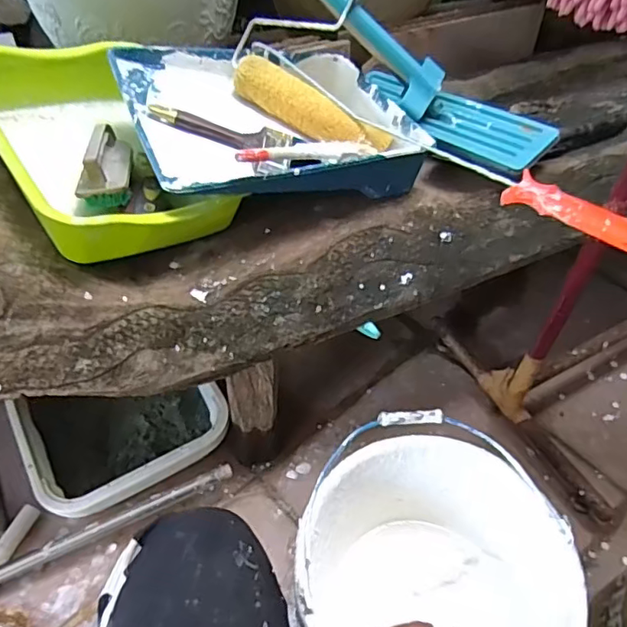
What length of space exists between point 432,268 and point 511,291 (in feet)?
1.325

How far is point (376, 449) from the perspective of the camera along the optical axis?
0.661 m

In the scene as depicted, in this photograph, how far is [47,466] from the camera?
0.781 metres

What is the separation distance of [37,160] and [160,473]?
453 millimetres

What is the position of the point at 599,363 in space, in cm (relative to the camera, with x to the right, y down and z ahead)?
(50.7, 8.9, 98.0)

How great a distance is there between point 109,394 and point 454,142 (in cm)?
56.5

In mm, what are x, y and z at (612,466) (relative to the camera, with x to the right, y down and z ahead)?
(462, 237, 857)

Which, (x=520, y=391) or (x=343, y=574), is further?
(x=520, y=391)

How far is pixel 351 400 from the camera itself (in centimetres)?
93.3

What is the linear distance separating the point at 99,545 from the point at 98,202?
47.8cm

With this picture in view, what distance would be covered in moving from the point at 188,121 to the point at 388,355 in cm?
53.3

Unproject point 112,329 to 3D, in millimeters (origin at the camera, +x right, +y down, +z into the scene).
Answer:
(-214, 18, 591)

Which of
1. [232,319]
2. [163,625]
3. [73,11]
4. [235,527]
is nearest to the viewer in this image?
[163,625]

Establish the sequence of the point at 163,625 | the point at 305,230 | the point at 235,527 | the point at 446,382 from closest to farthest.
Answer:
1. the point at 163,625
2. the point at 235,527
3. the point at 305,230
4. the point at 446,382

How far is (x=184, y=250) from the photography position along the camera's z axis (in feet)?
2.240

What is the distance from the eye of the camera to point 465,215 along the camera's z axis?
0.747m

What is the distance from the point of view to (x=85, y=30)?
80.1 cm

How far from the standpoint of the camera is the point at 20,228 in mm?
594

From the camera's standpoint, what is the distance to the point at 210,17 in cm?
84.5

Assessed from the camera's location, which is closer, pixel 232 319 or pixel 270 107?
pixel 232 319

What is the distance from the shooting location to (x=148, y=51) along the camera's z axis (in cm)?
71.9

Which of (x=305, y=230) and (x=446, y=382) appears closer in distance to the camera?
(x=305, y=230)

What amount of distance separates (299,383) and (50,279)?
45.8 centimetres
